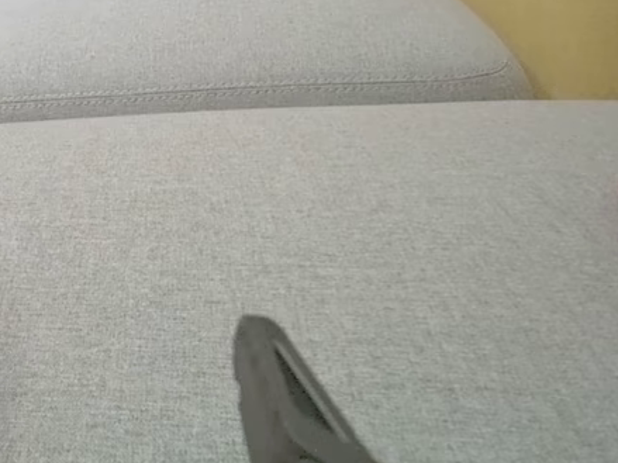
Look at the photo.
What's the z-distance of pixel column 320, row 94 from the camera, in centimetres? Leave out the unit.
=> 60.4
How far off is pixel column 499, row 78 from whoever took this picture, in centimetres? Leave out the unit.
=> 64.9
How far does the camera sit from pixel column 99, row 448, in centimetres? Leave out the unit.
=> 18.8
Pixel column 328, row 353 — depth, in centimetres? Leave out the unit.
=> 23.2
